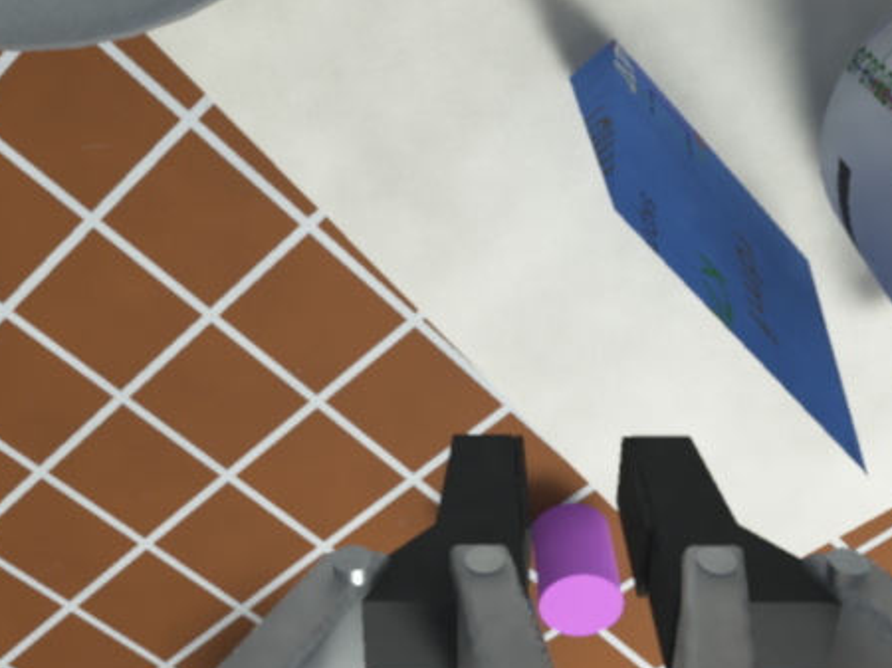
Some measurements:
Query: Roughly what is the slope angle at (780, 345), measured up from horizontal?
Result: 79°
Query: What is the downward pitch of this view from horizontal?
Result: 59°
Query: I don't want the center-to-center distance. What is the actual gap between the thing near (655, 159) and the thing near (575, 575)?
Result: 9.6 centimeters
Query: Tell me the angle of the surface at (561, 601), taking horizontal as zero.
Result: 0°
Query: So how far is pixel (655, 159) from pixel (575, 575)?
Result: 14.4 centimeters
